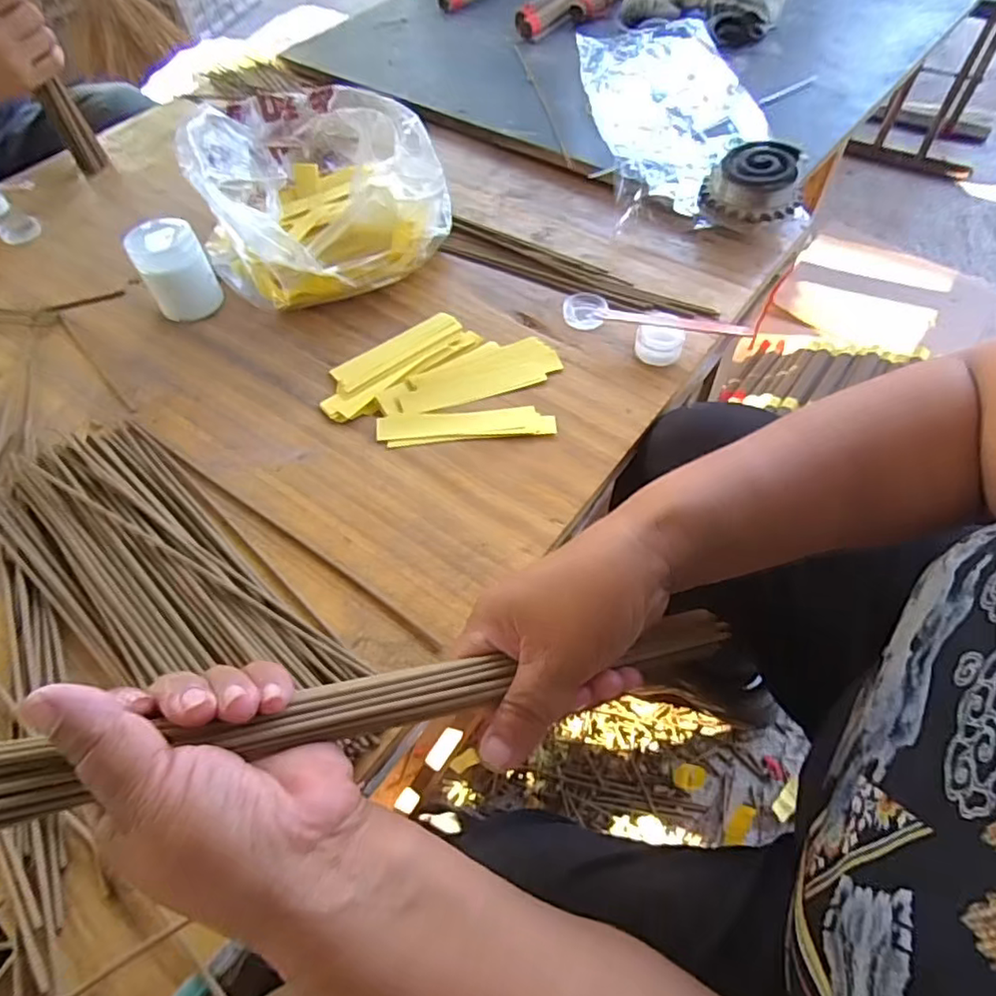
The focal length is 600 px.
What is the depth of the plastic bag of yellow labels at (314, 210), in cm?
55.9
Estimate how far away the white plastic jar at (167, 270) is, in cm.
52.6
